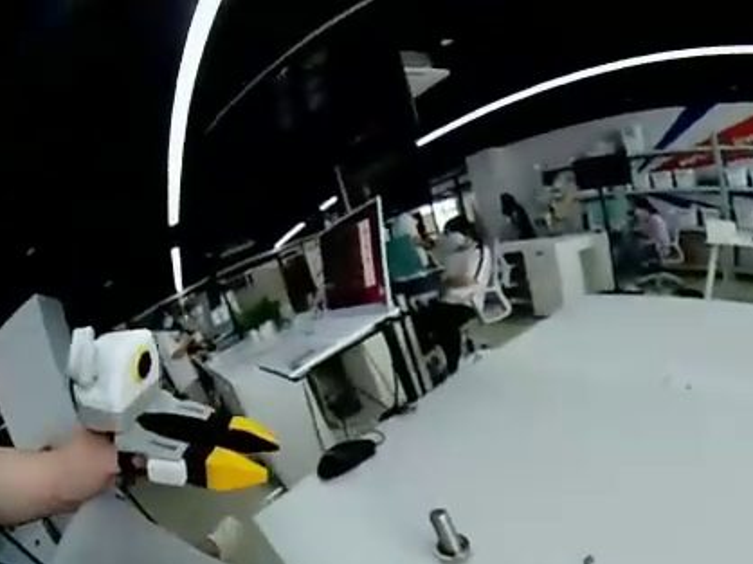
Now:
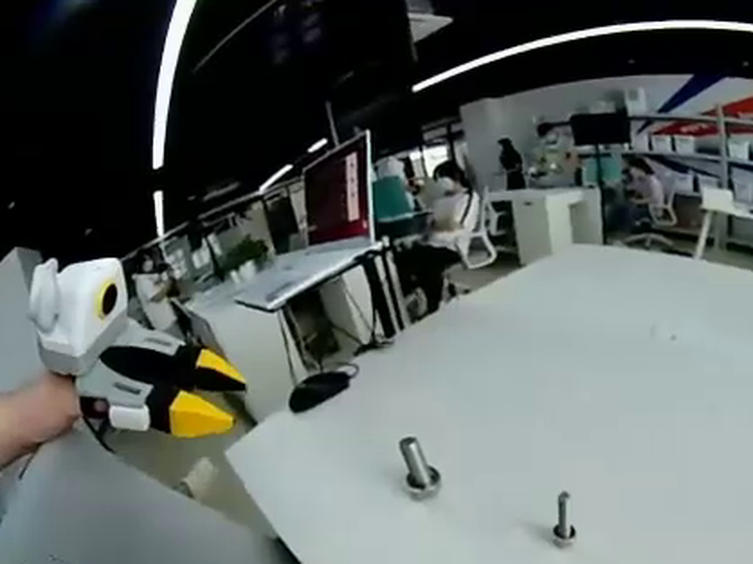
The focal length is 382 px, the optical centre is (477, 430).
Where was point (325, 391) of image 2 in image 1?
[352, 459]
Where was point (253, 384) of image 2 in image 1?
[283, 445]
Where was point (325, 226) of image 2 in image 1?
[342, 287]
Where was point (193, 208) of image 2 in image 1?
[211, 265]
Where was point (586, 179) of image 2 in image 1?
[593, 223]
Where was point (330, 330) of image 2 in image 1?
[352, 392]
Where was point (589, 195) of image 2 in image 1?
[598, 240]
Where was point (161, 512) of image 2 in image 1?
out of view
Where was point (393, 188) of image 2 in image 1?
[406, 247]
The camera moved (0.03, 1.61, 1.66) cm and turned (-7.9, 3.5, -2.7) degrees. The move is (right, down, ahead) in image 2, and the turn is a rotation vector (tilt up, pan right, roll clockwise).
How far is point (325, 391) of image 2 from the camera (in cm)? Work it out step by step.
Match in image 1: (352, 459)
Lens distortion: too large to triangulate
Estimated depth ≈ 57.9 cm
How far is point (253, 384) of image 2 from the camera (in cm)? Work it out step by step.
Match in image 1: (283, 445)
Lens distortion: too large to triangulate
Estimated depth ≈ 200.2 cm
